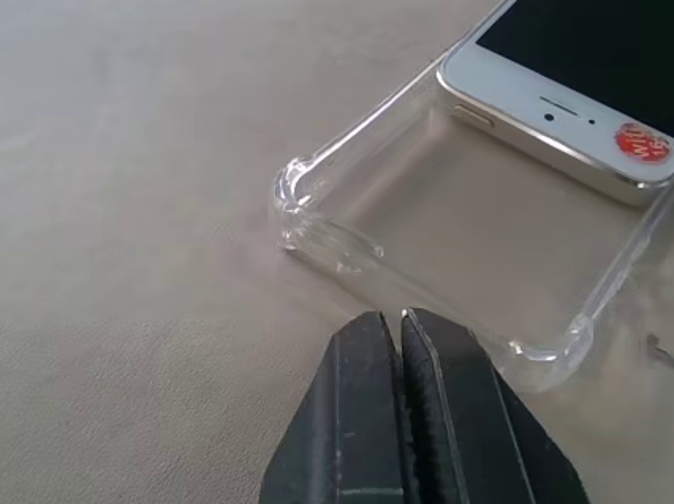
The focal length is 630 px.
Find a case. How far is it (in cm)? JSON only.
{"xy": [416, 207], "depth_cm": 12.5}
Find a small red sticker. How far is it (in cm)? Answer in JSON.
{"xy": [638, 142], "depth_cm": 12.2}
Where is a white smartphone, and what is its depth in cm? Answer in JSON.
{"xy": [570, 76], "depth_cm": 13.1}
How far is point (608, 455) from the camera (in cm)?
9.7
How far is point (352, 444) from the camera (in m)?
0.06
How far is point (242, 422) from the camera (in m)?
0.10
